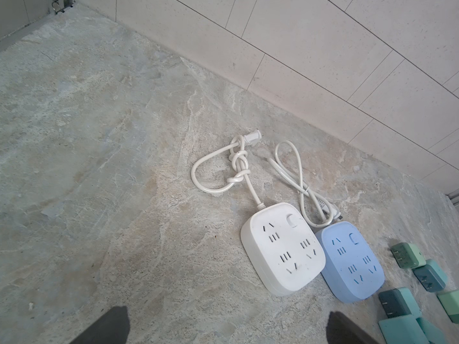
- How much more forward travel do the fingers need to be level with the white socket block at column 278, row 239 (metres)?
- About 0.152 m
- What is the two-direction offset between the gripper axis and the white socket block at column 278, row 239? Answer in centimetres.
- Right: 6.5 cm / down: 8.0 cm
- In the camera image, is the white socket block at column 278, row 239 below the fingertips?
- No
